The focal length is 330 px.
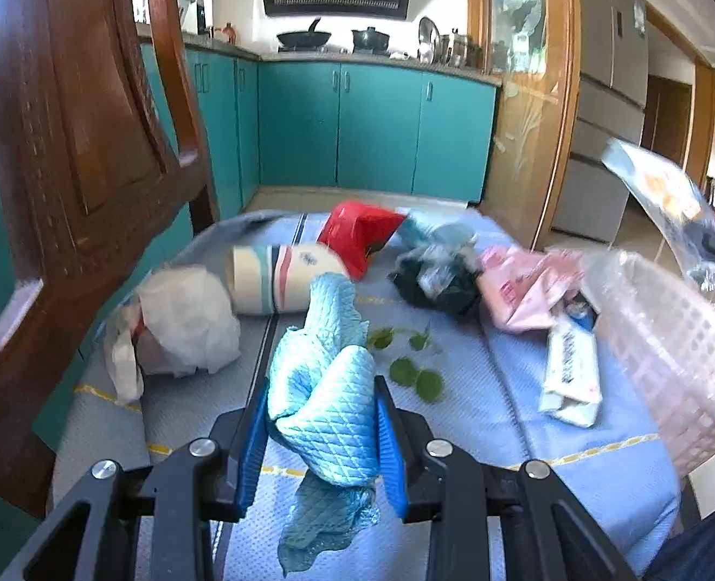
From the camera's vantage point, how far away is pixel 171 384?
187 millimetres

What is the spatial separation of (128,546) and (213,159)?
1227 millimetres

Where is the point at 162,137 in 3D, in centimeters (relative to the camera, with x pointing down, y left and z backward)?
(-14.4, 17.4, -24.4)

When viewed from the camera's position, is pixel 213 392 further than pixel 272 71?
No

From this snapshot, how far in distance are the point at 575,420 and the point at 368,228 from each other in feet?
0.791

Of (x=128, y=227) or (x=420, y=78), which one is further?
(x=420, y=78)

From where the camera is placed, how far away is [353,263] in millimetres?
316

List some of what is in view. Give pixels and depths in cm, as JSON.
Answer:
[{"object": "pink wrapper", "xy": [517, 291], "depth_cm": 23.9}, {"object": "dark bag", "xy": [436, 285], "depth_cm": 25.2}, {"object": "red wrapper", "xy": [360, 231], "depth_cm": 31.2}, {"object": "white crumpled bag", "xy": [181, 323], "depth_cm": 16.6}, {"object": "blue tablecloth", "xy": [496, 421], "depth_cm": 18.5}, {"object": "white box", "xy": [572, 372], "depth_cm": 18.3}]

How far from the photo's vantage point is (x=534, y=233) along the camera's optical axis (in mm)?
1312

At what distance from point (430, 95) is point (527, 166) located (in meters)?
0.627

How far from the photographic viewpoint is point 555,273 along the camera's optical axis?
251 millimetres

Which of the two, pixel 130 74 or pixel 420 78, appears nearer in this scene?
pixel 130 74

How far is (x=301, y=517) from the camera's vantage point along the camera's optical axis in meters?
0.093

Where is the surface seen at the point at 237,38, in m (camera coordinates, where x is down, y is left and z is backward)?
(-1.694, 0.728, -1.631)

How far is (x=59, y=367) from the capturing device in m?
0.110

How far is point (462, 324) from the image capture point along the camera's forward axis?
0.264 metres

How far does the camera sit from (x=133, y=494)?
0.054m

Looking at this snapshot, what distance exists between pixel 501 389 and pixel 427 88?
173.7cm
